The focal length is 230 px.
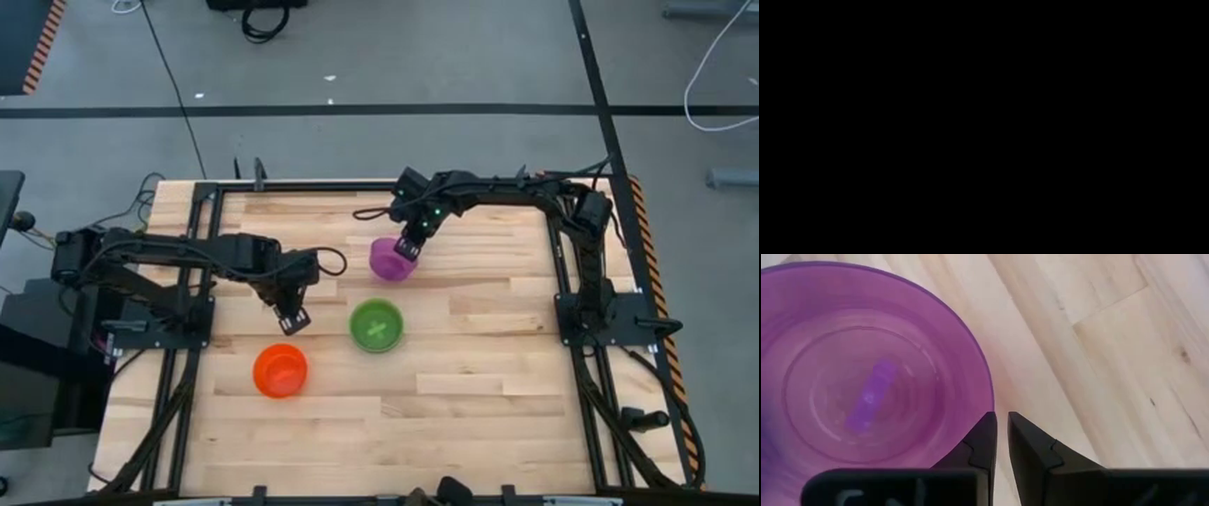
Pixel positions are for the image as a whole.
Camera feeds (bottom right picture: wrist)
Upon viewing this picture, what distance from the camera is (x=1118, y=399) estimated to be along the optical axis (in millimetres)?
133

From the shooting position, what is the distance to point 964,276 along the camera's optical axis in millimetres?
147

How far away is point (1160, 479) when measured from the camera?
0.036m

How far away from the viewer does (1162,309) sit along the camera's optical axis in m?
0.129

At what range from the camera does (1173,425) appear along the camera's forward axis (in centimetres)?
12.9

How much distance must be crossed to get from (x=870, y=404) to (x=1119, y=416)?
0.154 meters

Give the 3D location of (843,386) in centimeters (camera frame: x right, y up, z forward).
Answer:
(-9.0, -0.3, 14.3)

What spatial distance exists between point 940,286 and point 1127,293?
115 millimetres

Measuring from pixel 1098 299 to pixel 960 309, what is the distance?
8.5cm

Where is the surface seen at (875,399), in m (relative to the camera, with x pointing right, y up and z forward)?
(-0.070, -0.012, 0.146)

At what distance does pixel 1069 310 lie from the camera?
137mm

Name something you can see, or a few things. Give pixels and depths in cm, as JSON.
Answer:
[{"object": "purple bowl", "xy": [873, 387], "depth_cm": 14.5}]

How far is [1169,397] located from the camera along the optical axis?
0.423ft

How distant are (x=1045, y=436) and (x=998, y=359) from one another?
0.243 feet

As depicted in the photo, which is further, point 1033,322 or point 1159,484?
point 1033,322

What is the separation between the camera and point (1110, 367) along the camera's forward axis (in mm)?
134

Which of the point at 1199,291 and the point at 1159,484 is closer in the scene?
the point at 1159,484
